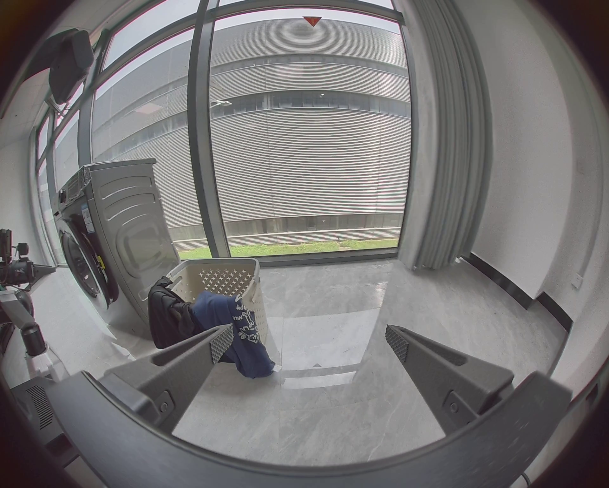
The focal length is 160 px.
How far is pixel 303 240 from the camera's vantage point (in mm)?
1272

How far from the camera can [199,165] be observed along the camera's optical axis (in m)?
0.832

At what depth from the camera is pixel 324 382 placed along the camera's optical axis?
49.2 cm

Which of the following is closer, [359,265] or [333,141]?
[333,141]

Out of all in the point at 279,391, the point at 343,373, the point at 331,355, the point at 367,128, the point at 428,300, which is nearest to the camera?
the point at 279,391

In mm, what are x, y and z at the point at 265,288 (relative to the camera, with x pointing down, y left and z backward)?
(282, 251, -1012)

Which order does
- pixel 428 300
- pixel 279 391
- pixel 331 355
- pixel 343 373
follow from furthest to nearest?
1. pixel 428 300
2. pixel 331 355
3. pixel 343 373
4. pixel 279 391

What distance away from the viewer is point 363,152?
1015mm

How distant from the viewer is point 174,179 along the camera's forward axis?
3.174 feet

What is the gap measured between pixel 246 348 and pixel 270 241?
0.892m

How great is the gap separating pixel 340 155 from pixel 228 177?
2.565 feet

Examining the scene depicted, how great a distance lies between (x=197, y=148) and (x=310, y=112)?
738 millimetres

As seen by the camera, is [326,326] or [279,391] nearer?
[279,391]

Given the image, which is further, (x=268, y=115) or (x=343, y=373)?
(x=268, y=115)

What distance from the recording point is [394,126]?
3.071 ft

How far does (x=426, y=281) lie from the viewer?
0.971m

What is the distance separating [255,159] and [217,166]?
27.6 centimetres

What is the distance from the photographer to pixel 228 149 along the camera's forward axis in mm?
950

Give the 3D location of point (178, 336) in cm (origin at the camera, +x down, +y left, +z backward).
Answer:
(33.9, 46.5, -46.2)

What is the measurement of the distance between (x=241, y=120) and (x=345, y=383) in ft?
4.845

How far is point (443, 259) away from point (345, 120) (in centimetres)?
122.3

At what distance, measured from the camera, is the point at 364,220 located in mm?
1236

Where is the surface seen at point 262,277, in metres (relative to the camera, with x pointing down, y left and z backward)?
(0.231, 0.297, -1.125)
